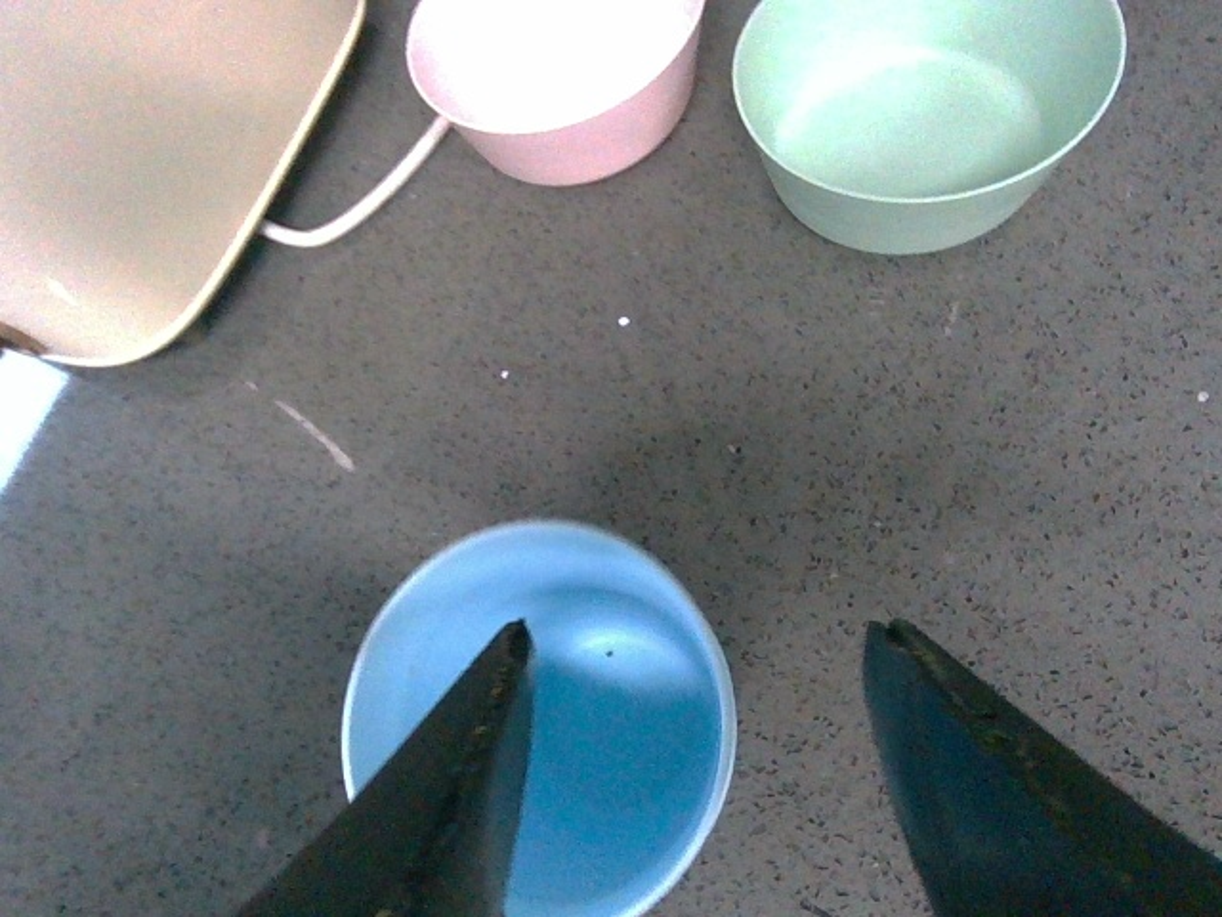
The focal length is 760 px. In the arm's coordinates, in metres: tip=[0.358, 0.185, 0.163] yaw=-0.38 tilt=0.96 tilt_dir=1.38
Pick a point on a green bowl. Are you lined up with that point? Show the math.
Green bowl: pixel (905, 123)
Going straight down, the gripper lands at: (722, 692)
Error right in the image ~ 0.069 m
Error up in the image ~ 0.208 m
Image right, in the arm's axes = (cos(yaw), sin(yaw)) = (cos(-0.38), sin(-0.38)) = (0.929, -0.371)
Image up, in the arm's axes = (-sin(yaw), cos(yaw)) = (0.371, 0.929)
Move = error right * image right + error up * image up = 0.069 * (0.929, -0.371) + 0.208 * (0.371, 0.929) = (0.141, 0.168) m
Target = tip + move = (0.358, 0.185) + (0.141, 0.168) = (0.499, 0.353) m
Length of the move = sqrt(0.141**2 + 0.168**2) = 0.219 m
Lined up (within 0.02 m)? 0.219 >= 0.02, so no
